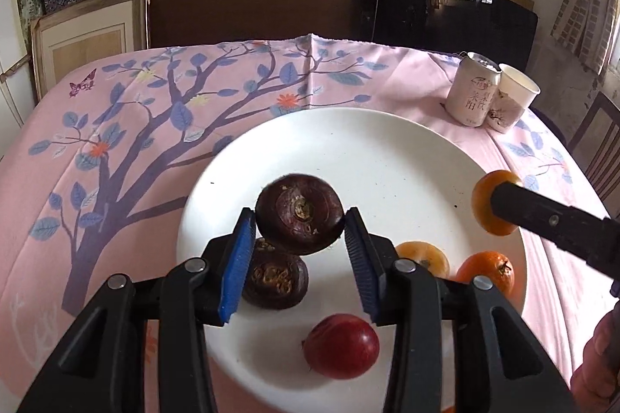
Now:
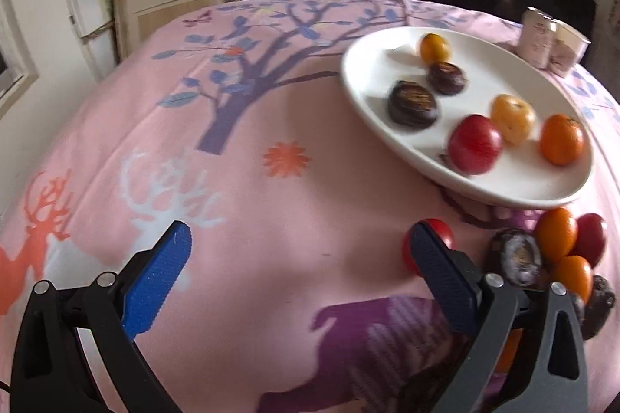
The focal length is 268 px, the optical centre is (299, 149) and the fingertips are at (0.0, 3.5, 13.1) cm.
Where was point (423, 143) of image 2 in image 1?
[280, 324]
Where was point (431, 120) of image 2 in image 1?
[291, 301]
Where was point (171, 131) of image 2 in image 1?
[40, 278]
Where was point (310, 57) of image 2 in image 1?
[169, 170]
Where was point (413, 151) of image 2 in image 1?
[245, 372]
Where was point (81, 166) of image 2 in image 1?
out of view
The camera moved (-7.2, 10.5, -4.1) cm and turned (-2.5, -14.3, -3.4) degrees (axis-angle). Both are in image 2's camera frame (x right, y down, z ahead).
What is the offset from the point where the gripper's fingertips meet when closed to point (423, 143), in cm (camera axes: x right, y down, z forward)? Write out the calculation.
In image 1: (280, 324)
Lens distortion: too large to triangulate
Estimated depth ~ 18.0 cm
Right of the camera ~ 9.0 cm
Down from the camera ~ -0.5 cm
From the fingertips = (right, down, depth) - fingertips = (9.0, -0.5, 18.0) - (0.0, 3.5, 13.1) = (9.0, -4.0, 4.9) cm
If I closed now, would that point be between the fingertips? no
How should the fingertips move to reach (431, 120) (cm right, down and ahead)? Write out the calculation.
In image 1: (291, 301)
Lens distortion: too large to triangulate
Estimated depth ~ 18.0 cm
Right of the camera ~ 9.8 cm
Down from the camera ~ -2.2 cm
From the fingertips = (right, down, depth) - fingertips = (9.8, -2.2, 18.0) - (0.0, 3.5, 13.1) = (9.8, -5.7, 4.9) cm
If I closed now, would that point be between the fingertips? no
